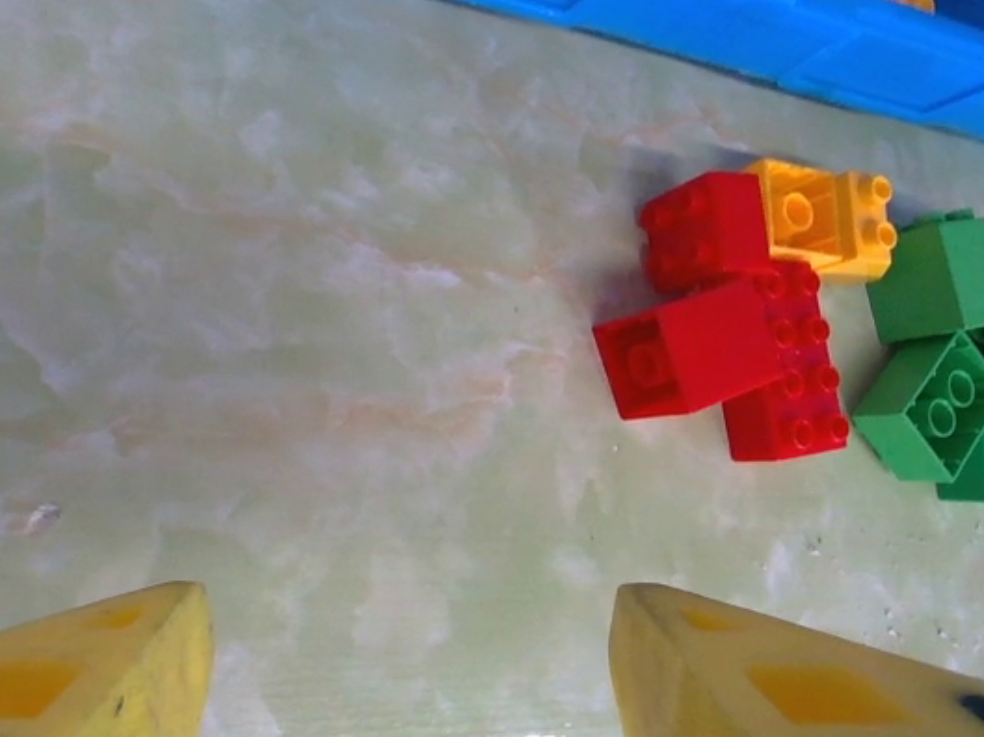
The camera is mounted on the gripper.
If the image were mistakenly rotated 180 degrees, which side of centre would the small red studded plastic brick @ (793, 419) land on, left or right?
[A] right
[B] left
[B] left
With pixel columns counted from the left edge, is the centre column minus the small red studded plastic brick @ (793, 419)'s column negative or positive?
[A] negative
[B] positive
[A] negative
